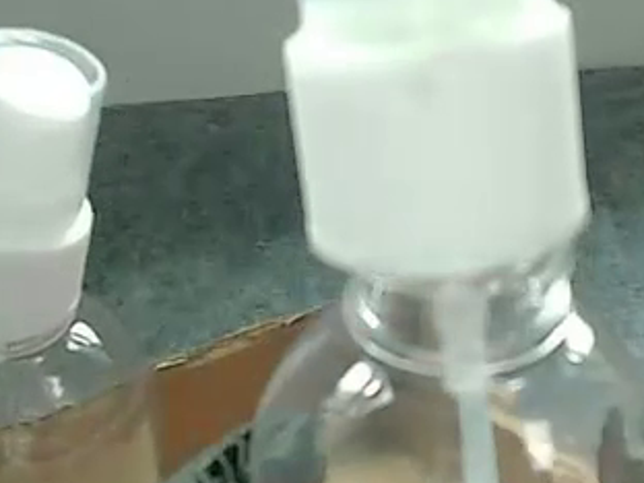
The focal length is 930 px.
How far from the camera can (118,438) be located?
0.165 m

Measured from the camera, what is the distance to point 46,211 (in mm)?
135

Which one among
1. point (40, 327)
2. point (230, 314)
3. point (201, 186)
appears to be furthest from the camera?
point (201, 186)

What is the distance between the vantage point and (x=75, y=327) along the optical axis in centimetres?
15.4

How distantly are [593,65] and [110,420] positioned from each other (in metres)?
0.355

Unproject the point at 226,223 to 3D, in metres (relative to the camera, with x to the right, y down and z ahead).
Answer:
(-0.034, -0.006, 0.340)

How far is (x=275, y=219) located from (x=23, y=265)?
0.206m

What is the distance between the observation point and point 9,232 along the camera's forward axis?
0.136 metres

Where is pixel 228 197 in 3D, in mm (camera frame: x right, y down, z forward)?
(-34, -16, 352)

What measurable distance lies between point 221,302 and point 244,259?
0.023 metres

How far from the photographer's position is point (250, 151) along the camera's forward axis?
0.375m

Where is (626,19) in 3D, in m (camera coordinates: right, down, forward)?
(0.147, -0.108, 0.439)

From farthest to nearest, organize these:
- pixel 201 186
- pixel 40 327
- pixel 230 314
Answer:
pixel 201 186
pixel 230 314
pixel 40 327

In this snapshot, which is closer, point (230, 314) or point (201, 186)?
point (230, 314)

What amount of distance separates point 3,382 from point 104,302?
154mm

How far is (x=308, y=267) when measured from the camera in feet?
1.062

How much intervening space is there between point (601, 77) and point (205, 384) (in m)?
0.290

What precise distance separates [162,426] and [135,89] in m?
0.201

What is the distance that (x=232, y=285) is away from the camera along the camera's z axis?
1.031 feet

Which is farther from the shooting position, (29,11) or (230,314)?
(29,11)

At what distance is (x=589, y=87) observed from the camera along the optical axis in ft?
1.425

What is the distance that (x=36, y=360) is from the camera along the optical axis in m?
0.153
